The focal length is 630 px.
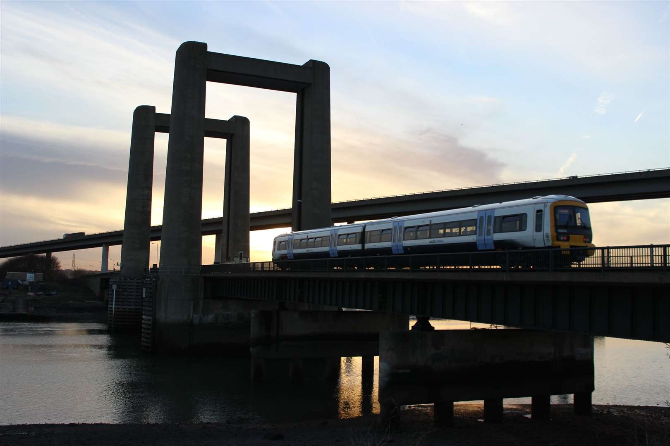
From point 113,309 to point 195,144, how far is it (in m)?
27.9

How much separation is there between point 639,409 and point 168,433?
24.0m

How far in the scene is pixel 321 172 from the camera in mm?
63906

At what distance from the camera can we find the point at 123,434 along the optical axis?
2559 cm

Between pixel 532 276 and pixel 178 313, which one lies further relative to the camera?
pixel 178 313

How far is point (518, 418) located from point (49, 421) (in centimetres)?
2228

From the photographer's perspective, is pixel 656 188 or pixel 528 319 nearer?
pixel 528 319

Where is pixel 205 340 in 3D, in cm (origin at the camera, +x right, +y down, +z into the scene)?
(-1186, 1084, 5762)

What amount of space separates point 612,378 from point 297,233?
1028 inches

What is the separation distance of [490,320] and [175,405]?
1890cm

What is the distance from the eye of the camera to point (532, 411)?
99.7 ft

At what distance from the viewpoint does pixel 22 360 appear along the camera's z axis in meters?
48.3

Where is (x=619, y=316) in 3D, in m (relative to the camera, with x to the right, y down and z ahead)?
(8.62, 2.83, 19.00)

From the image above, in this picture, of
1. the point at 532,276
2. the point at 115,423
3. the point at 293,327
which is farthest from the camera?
the point at 293,327

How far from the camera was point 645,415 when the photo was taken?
30.4 metres

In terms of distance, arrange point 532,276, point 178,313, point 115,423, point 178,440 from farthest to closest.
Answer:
point 178,313, point 115,423, point 178,440, point 532,276

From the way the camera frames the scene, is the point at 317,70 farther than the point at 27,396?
Yes

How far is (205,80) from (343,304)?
3631 centimetres

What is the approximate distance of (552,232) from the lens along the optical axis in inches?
1062

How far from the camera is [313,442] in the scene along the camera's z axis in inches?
966

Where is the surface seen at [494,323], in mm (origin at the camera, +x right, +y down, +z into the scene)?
(6233, 3953, 24547)

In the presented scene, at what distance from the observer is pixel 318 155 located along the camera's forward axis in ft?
210

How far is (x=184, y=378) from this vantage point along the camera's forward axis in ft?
143
